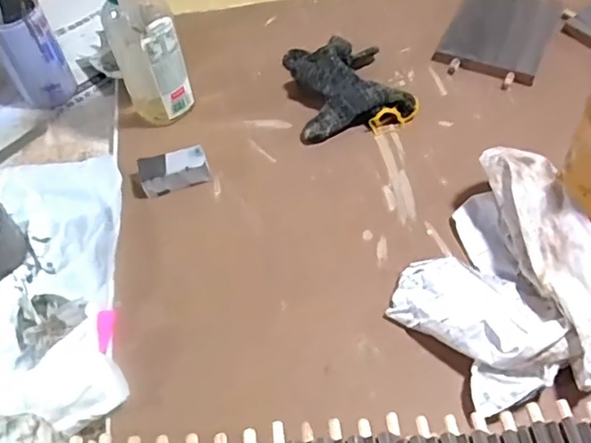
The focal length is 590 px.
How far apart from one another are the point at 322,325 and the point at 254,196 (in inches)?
6.19

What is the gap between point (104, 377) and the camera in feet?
1.568

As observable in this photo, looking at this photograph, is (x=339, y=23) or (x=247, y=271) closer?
(x=247, y=271)

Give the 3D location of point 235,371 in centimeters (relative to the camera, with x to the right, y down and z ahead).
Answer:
(-5.0, 12.7, 49.4)

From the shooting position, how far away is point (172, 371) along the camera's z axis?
0.491m

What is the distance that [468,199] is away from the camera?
0.571 metres

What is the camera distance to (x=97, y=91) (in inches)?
29.07

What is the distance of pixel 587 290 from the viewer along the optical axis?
0.455 metres

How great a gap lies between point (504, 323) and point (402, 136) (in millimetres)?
250

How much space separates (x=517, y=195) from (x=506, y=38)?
298mm

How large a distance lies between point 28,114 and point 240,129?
279 millimetres

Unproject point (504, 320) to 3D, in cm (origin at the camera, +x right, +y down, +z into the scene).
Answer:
(16.8, 7.9, 46.7)

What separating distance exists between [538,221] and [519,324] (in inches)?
3.44

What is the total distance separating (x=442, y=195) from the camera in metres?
0.585

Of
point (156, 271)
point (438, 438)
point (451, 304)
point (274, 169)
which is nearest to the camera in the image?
point (438, 438)

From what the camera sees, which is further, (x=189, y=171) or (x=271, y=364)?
(x=189, y=171)

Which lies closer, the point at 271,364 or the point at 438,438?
the point at 438,438

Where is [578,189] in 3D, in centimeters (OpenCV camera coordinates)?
(24.5, -2.7, 50.1)

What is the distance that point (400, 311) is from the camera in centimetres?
49.7

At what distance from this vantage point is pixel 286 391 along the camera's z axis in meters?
0.481

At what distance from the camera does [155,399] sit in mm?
473

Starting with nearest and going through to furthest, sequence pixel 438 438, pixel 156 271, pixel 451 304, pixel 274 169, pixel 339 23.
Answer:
pixel 438 438, pixel 451 304, pixel 156 271, pixel 274 169, pixel 339 23

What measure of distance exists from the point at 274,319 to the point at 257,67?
0.339m
